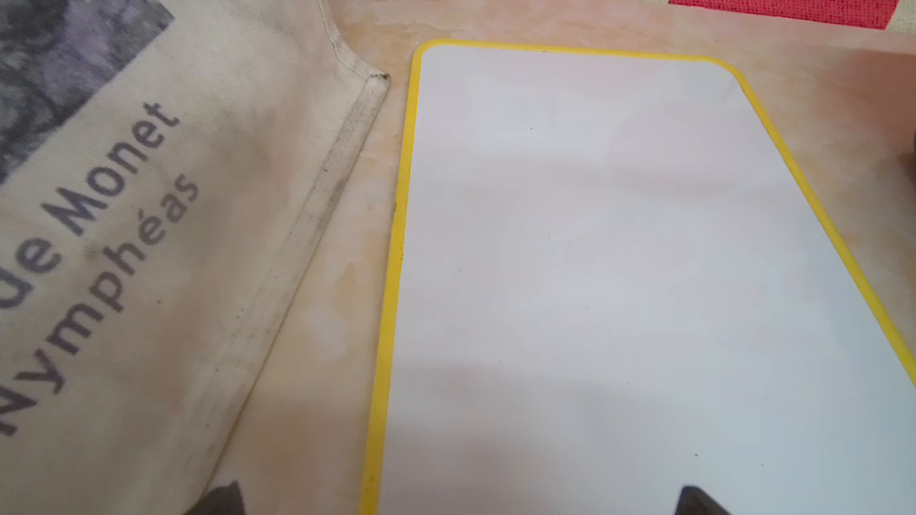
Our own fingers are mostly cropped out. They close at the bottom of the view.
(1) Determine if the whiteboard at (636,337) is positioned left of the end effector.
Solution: No.
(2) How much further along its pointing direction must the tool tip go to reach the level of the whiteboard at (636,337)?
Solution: 0.08 m.
